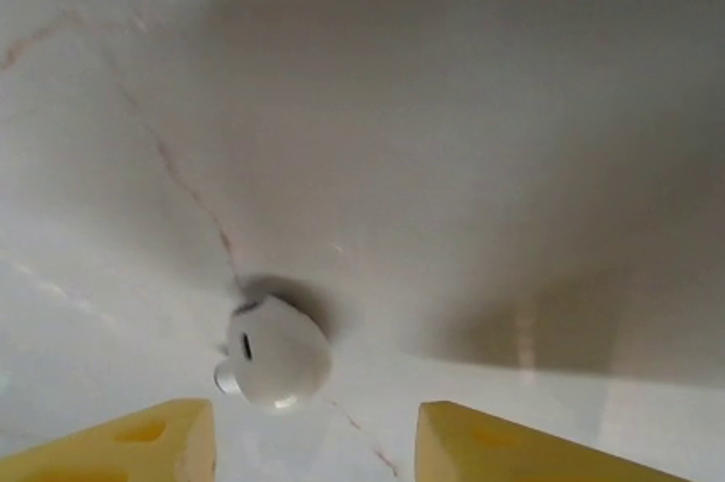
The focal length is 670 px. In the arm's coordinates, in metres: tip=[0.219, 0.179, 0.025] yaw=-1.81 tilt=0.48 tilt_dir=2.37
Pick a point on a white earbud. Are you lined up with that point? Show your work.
White earbud: at (278, 362)
Where the gripper would land: (331, 374)
Gap right in the picture ≈ -0.006 m
Gap up in the picture ≈ 0.009 m
Picture right, in the arm's axes = (cos(yaw), sin(yaw)) = (cos(-1.81), sin(-1.81)) = (-0.237, -0.972)
Picture up, in the arm's axes = (-sin(yaw), cos(yaw)) = (0.972, -0.237)
Move = gap right × picture right + gap up × picture up = -0.006 × (-0.237, -0.972) + 0.009 × (0.972, -0.237) = (0.010, 0.004) m
New position = tip + move = (0.219, 0.179) + (0.010, 0.004) = (0.229, 0.183) m
Distance to move = √(0.010² + 0.004²) = 0.011 m
Lined up (within 0.02 m)? 0.011 < 0.02, so yes
